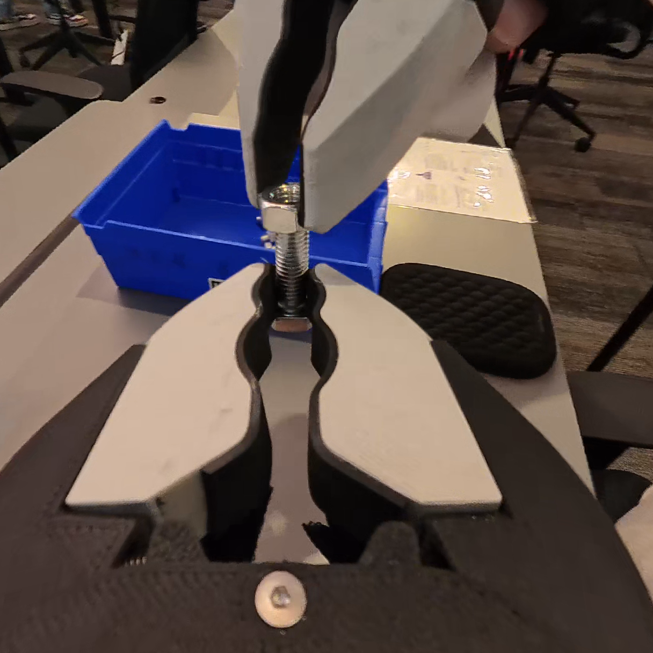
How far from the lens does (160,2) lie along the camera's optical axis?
942mm

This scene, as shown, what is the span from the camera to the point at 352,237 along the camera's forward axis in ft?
1.81

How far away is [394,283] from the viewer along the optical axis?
0.48 metres

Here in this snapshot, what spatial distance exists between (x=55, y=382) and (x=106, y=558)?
15.50 inches

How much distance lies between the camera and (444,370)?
9.0 cm

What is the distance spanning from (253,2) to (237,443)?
0.11 metres

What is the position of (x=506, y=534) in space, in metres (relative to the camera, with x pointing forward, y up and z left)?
(0.065, -0.028, -0.024)

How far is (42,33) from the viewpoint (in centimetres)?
280.6

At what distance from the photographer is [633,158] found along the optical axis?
7.382 ft

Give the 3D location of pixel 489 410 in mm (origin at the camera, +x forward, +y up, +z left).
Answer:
(83, -14, -29)

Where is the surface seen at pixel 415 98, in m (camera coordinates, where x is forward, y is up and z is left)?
(0.087, 0.047, -0.018)

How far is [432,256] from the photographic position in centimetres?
54.6

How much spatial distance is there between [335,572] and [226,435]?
0.03 m

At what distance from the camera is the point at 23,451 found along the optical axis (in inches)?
2.74

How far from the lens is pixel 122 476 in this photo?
67 mm

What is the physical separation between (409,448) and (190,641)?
41mm
